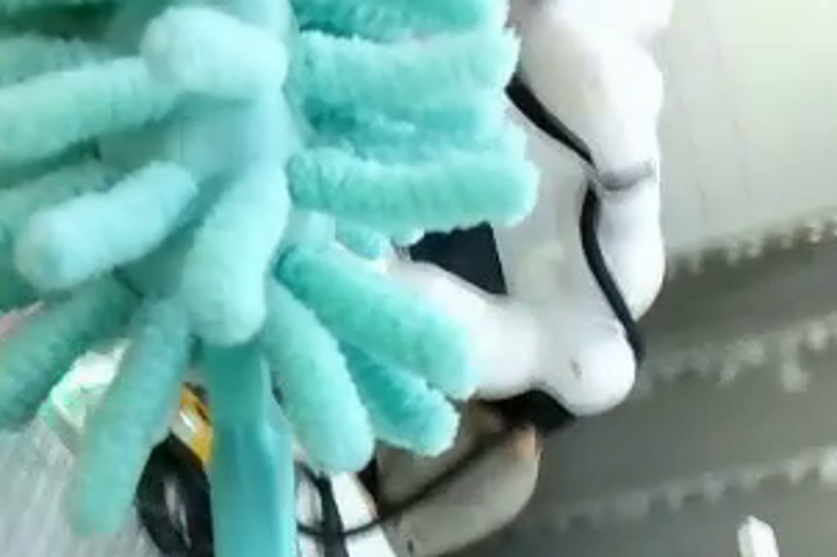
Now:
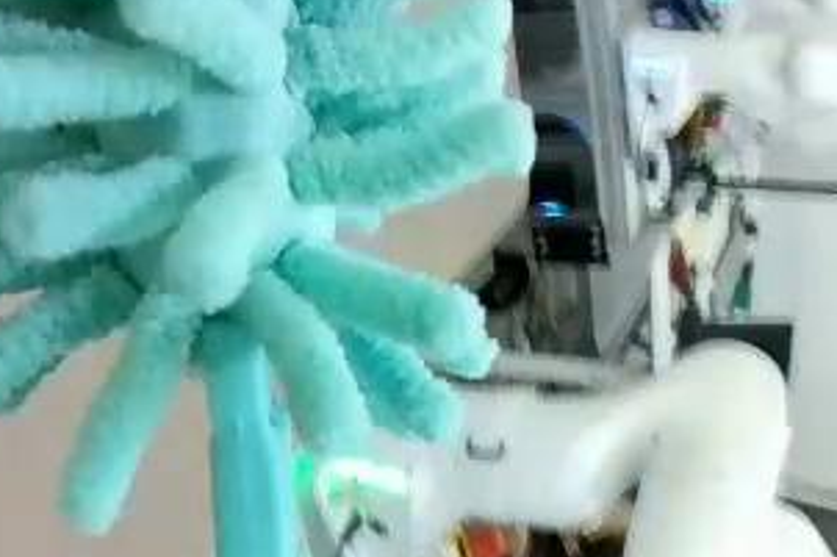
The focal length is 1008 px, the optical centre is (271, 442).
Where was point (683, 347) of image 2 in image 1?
hidden
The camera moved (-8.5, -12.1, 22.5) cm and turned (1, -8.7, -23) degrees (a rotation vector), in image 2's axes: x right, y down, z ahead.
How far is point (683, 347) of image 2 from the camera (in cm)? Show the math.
In image 1: hidden, so can't triangulate
Estimated depth ≈ 196.1 cm
